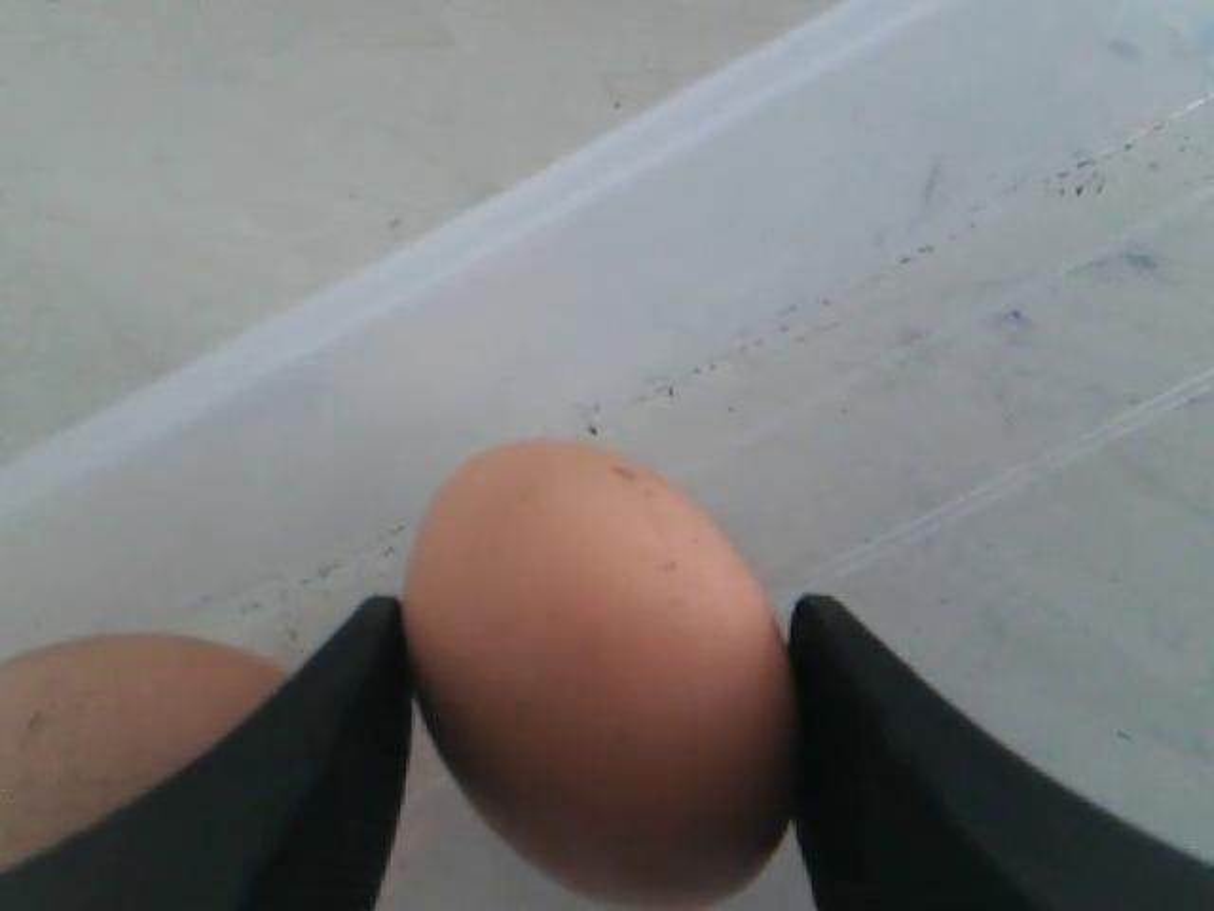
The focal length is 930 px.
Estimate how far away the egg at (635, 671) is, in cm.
10.4
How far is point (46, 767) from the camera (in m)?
0.108
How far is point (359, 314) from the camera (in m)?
0.168
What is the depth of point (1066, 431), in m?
0.137
